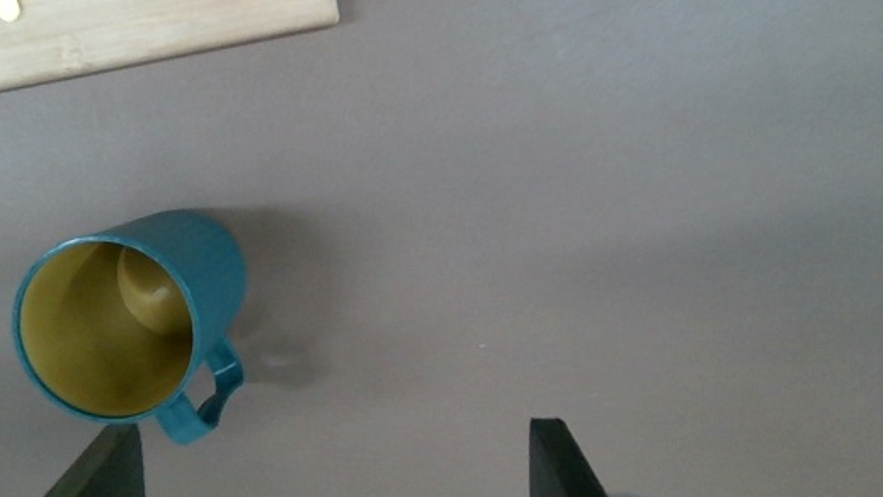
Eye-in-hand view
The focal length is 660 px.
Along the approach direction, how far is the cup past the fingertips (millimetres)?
About 198 mm
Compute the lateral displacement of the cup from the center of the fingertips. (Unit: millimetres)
128 mm to the left
